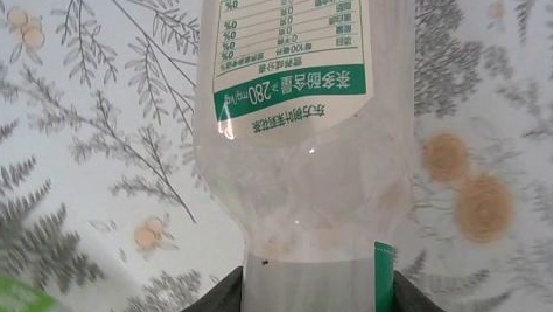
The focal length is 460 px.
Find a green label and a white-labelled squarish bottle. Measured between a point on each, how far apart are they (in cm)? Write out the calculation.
Green label: pixel (384, 252), depth ≈ 11.9 cm
White-labelled squarish bottle: pixel (303, 116), depth ≈ 10.5 cm
Difference across the image ≈ 3.8 cm
Depth difference = 11.9 - 10.5 = 1.4 cm
Distance = √(difference across the image² + depth difference²) = √(3.8² + 1.4²) = 4.0 cm
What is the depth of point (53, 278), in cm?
22.4
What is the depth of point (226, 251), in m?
0.243
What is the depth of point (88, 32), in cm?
21.6
